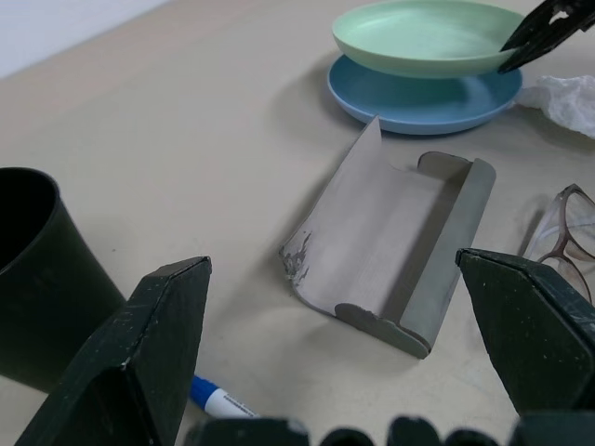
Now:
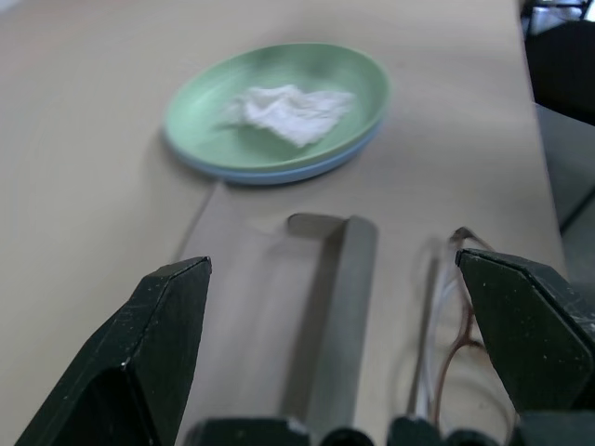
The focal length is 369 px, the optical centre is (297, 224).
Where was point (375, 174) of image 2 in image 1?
[497, 142]
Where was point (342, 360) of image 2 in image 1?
[455, 250]
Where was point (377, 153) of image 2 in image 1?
[502, 127]
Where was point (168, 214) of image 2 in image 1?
[319, 145]
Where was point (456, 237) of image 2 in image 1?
[563, 193]
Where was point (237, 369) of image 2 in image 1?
[366, 251]
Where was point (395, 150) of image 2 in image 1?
[519, 126]
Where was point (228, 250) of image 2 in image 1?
[370, 171]
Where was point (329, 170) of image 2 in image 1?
[456, 134]
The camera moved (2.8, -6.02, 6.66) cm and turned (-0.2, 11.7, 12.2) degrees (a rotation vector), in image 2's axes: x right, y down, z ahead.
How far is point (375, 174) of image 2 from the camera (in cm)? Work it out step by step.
Match in image 1: (497, 142)
Lens distortion: small
Corrected for the turn = (497, 142) rotated by (0.2, -11.7, -12.2) degrees = (389, 117)
Disparity in y = 117 − 174 = -57 px
Pixels from centre = 117 − 224 = -107 px
Depth = (focal length × move down − pixels from centre × move ahead) ÷ disparity = (369 × (-6.02) − (-107) × 6.66) ÷ (-57) = (-2221.38 − (-712.62)) ÷ (-57) = -1508.76 ÷ (-57) = 26.5 cm
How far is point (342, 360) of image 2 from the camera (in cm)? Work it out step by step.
Match in image 1: (455, 250)
Lens distortion: small
Corrected for the turn = (455, 250) rotated by (0.2, -11.7, -12.2) degrees = (374, 223)
Disparity in y = 223 − 360 = -137 px
Pixels from centre = 223 − 224 = -1 px
Depth = (focal length × move down − pixels from centre × move ahead) ÷ disparity = (369 × (-6.02) − (-1) × 6.66) ÷ (-137) = (-2221.38 − (-6.66)) ÷ (-137) = -2214.72 ÷ (-137) = 16.2 cm
